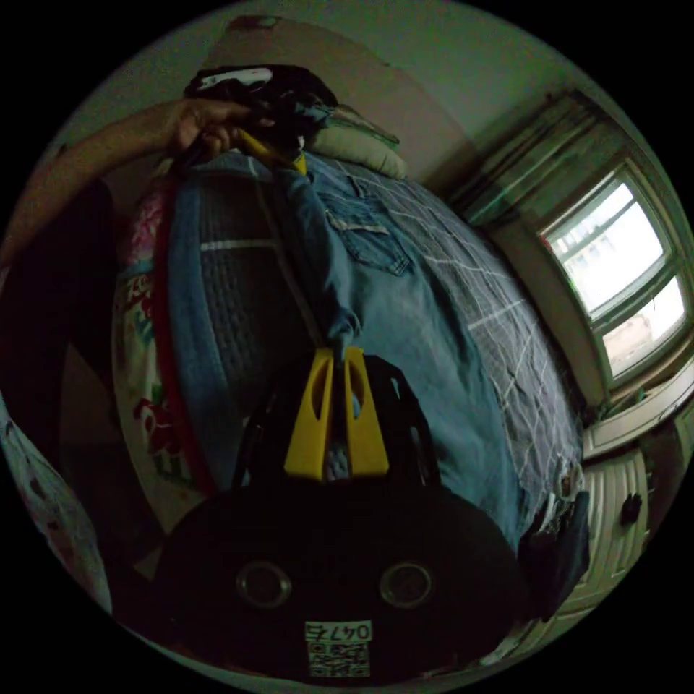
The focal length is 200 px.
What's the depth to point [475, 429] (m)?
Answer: About 0.364 m.
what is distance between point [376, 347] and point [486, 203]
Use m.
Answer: About 2.222 m.
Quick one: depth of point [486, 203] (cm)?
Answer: About 138.4 cm.
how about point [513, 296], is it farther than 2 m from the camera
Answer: No.
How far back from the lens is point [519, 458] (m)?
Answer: About 0.453 m.
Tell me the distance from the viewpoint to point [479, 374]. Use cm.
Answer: About 44.3 cm.
